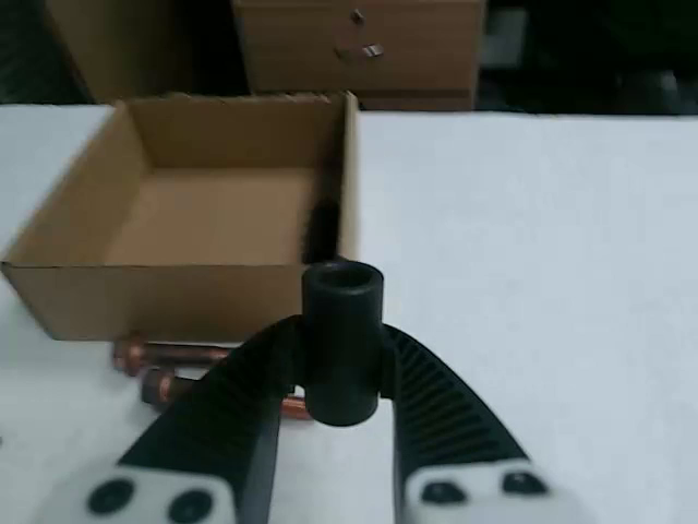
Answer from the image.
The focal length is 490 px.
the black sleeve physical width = 2.0 cm
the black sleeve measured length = 4.1 cm
